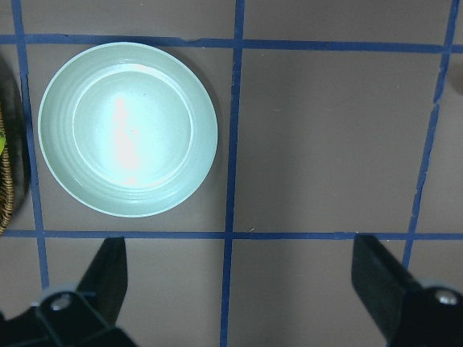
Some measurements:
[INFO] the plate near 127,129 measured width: 7.8 in
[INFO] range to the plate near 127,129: 17.0 in
